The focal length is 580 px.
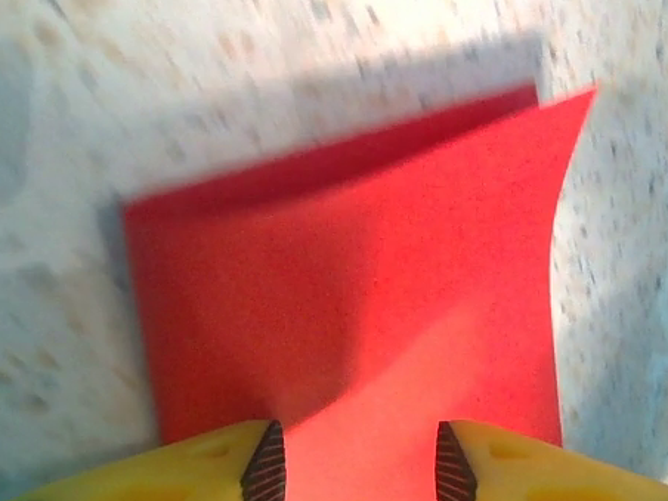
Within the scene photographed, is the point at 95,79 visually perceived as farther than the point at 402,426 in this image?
No

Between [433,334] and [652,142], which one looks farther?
[652,142]

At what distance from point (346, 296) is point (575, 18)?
8.3 centimetres

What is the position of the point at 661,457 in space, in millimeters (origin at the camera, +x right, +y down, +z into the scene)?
(113, 71, 195)

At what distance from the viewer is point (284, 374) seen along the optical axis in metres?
0.097

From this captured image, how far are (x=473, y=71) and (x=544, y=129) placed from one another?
0.026 meters

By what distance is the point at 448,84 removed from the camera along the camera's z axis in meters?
0.106

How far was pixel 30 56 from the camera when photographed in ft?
0.218

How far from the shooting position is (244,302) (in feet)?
0.294

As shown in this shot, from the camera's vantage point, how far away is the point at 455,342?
12.1 centimetres

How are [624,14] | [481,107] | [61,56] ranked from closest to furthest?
1. [61,56]
2. [481,107]
3. [624,14]

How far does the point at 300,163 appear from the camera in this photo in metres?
0.090

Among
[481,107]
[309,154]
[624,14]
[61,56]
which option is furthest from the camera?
[624,14]

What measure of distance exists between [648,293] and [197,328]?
0.141 meters

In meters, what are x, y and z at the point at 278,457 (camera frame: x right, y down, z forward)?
(-0.009, 0.032, 0.090)

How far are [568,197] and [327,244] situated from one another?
7.0 cm

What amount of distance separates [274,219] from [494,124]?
0.053 m

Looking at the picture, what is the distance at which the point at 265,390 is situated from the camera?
0.312 ft

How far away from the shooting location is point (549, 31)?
0.396 feet

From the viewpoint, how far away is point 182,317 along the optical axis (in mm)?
83

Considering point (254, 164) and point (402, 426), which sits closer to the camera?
point (254, 164)

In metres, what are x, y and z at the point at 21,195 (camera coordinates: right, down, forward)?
(-0.037, -0.006, 0.068)

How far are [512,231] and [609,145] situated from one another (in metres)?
0.041
